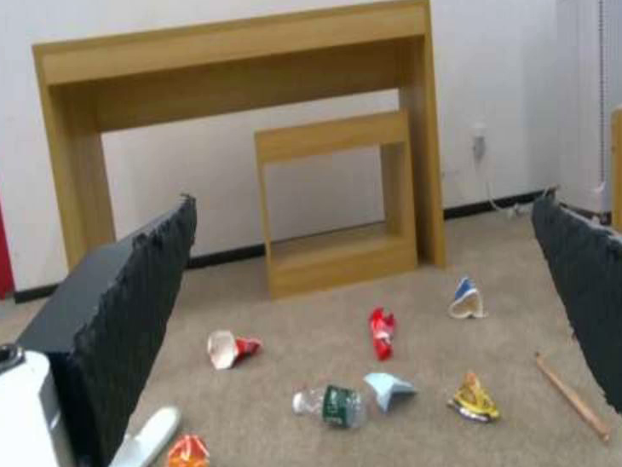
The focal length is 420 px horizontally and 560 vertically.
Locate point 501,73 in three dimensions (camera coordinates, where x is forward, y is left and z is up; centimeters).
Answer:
(219.1, -106.8, 67.3)

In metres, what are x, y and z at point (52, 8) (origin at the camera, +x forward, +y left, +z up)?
(1.955, 1.227, 0.805)

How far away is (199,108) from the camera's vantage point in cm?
178.6

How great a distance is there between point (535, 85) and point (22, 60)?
2.660 meters

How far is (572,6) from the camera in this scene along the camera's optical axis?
68.25 inches

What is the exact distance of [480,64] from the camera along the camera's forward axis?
2.177 meters

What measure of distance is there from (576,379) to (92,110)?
183.7cm

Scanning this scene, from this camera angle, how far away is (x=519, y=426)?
77.9cm

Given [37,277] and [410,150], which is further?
[37,277]

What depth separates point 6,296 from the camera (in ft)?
7.233

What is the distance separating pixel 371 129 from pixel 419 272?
460mm

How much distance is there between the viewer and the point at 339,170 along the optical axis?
2.166 meters

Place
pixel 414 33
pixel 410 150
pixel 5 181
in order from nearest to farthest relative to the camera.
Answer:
1. pixel 414 33
2. pixel 410 150
3. pixel 5 181

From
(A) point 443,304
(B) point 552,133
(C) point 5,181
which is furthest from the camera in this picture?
(B) point 552,133

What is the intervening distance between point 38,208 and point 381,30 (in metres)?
1.764

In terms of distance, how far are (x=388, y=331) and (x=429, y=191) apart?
0.585 meters

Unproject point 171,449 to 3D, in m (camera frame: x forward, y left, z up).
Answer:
(0.816, 0.271, -0.316)

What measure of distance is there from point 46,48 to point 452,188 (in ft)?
6.262

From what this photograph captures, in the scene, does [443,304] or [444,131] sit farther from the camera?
[444,131]

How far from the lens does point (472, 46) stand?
2.162 metres

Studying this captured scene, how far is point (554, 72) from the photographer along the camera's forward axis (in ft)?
7.252

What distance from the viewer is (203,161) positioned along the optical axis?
2.115 meters

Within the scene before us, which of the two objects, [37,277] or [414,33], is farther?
[37,277]
